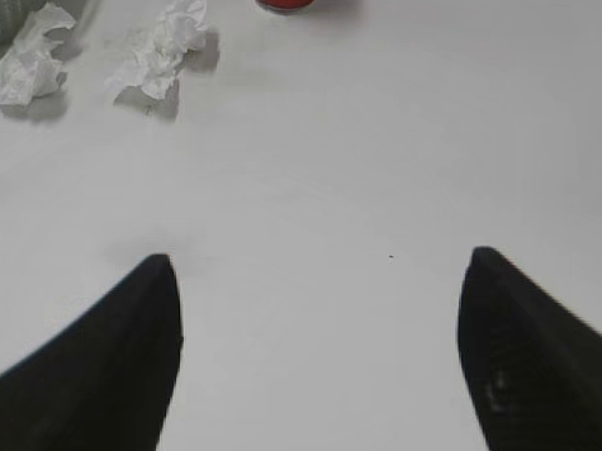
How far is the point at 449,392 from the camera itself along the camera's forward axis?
0.332 meters

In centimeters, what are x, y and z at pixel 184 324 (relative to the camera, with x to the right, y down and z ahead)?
(-6.3, 5.3, 34.7)

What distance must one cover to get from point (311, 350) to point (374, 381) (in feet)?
0.122

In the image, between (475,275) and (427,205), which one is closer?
(475,275)

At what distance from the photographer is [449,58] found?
477 millimetres

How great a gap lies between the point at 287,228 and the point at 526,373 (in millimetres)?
296

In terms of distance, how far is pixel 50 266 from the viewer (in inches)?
14.30

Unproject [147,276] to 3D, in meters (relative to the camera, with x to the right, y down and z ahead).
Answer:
(-0.026, 0.009, 0.108)

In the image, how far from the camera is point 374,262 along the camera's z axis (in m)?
0.372

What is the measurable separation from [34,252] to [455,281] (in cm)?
24.3

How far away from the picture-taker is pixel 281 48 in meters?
0.474

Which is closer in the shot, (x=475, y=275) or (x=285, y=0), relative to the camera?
(x=475, y=275)

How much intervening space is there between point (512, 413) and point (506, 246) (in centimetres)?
30.0

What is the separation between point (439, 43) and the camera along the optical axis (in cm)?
48.6

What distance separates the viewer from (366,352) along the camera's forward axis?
34.2 centimetres

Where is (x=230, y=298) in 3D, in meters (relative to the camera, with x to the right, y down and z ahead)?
(-0.040, 0.041, 0.357)

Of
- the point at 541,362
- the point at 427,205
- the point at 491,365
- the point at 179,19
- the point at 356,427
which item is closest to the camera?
the point at 541,362

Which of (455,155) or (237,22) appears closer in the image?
(455,155)

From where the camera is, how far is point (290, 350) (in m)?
0.341

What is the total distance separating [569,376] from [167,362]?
67mm

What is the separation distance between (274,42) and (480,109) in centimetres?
16.6

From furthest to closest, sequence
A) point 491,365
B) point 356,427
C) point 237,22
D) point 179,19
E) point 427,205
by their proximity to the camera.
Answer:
point 237,22 > point 179,19 > point 427,205 > point 356,427 > point 491,365

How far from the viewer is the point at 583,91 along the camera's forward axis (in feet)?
1.521
